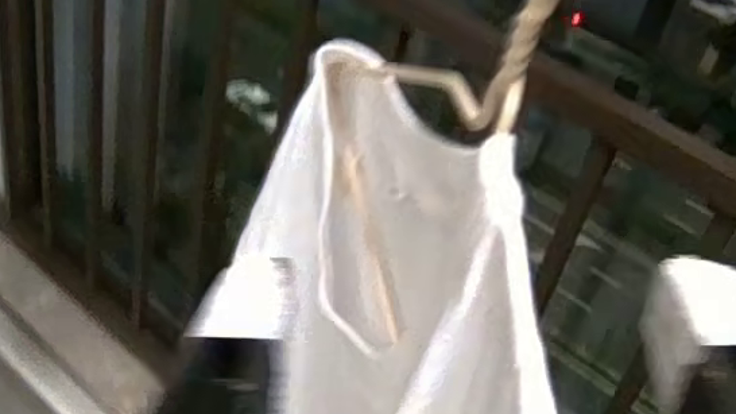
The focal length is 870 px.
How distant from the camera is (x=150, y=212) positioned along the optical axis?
4.482 feet

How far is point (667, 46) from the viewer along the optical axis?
0.74m

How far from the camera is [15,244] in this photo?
64.69 inches

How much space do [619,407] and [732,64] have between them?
1.210ft

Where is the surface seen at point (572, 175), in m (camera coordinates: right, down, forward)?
(0.196, -0.028, 0.837)

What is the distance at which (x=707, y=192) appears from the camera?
71.4cm

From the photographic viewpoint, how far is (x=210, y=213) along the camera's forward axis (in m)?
1.26

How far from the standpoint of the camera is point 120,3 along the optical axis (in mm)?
1260

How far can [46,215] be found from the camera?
1.61 meters

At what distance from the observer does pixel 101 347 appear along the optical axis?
4.876 feet

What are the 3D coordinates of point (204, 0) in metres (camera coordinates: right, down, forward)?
(-0.203, -0.252, 1.127)

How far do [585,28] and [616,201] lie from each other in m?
0.16

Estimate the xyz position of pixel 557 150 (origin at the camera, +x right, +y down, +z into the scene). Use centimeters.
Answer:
(18.2, -5.3, 84.0)

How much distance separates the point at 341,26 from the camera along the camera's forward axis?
96.5 cm
